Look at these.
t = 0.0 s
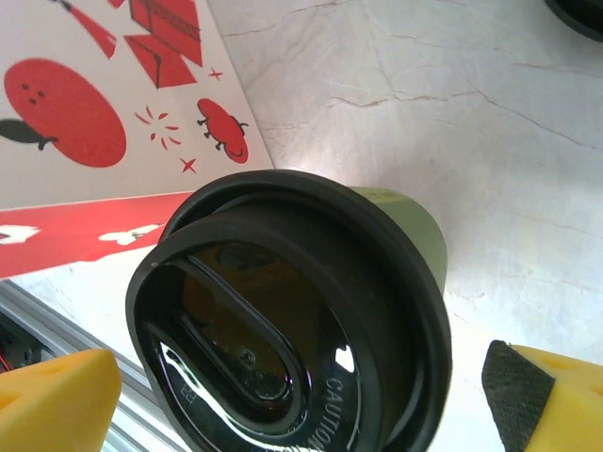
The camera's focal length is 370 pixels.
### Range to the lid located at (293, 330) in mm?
81 mm

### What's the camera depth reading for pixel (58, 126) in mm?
117 mm

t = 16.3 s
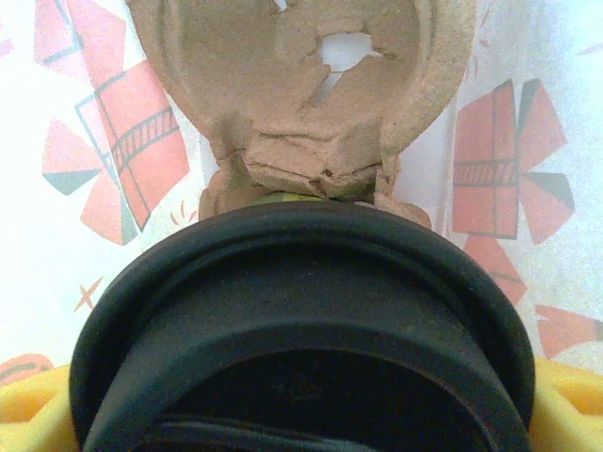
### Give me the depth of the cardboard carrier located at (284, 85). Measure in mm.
140 mm

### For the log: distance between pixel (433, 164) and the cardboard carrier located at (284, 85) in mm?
73 mm

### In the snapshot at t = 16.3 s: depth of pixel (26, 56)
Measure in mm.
150 mm

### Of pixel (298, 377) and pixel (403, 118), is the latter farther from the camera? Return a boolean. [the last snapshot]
true

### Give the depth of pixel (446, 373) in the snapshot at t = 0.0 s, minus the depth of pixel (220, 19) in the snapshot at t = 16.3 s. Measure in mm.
-47 mm

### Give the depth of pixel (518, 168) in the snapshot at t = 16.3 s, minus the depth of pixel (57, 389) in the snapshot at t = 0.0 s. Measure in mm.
87 mm

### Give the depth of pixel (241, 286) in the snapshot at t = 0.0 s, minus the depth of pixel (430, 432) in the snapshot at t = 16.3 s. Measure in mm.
22 mm

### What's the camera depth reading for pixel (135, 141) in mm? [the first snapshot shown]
142 mm

